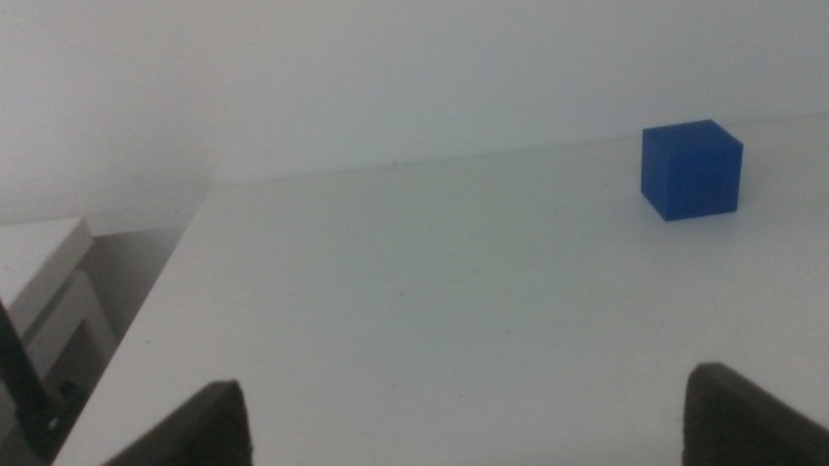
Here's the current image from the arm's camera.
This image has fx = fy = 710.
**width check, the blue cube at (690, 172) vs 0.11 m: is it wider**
Nope.

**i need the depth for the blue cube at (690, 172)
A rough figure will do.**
0.49 m.

